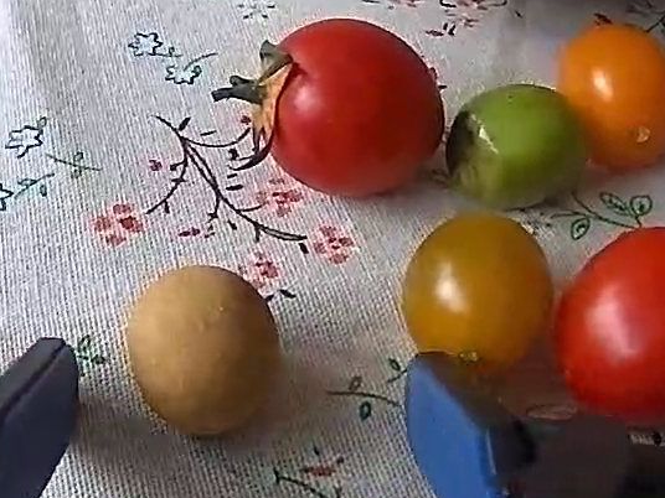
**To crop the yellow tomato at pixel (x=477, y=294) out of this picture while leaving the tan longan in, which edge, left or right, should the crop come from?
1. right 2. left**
1

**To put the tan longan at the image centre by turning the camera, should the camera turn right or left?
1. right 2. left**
2

